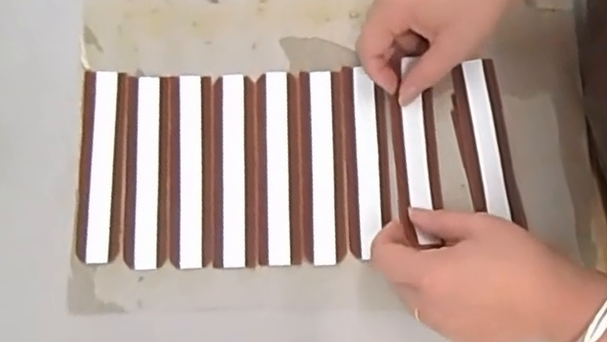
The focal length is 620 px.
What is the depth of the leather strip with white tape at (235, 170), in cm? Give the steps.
Endpoints: (232, 75), (235, 268)
Real span ~ 14.0 cm
Apparent span = sqrt((235 - 232)**2 + (268 - 75)**2) = 193 px
Distance = focal length * real span / apparent span = 620 * 14.0 / 193 = 45.0 cm
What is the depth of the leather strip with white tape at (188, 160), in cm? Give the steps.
Endpoints: (191, 75), (190, 269)
Real span ~ 14.2 cm
Apparent span = sqrt((191 - 190)**2 + (269 - 75)**2) = 194 px
Distance = focal length * real span / apparent span = 620 * 14.2 / 194 = 45.4 cm
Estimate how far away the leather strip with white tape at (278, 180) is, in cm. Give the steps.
Endpoints: (275, 72), (279, 265)
Real span ~ 13.9 cm
Apparent span = sqrt((279 - 275)**2 + (265 - 72)**2) = 193 px
Distance = focal length * real span / apparent span = 620 * 13.9 / 193 = 44.7 cm
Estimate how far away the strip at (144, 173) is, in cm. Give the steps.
Endpoints: (143, 77), (140, 269)
Real span ~ 14.1 cm
Apparent span = sqrt((143 - 140)**2 + (269 - 77)**2) = 192 px
Distance = focal length * real span / apparent span = 620 * 14.1 / 192 = 45.5 cm
